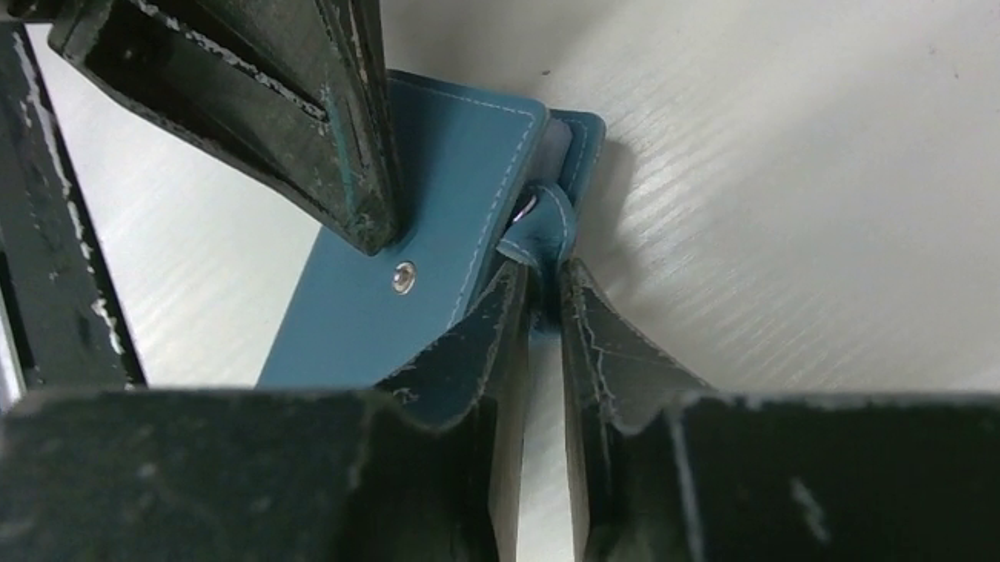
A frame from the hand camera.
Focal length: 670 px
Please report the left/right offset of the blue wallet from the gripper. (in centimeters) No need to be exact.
1 centimeter left
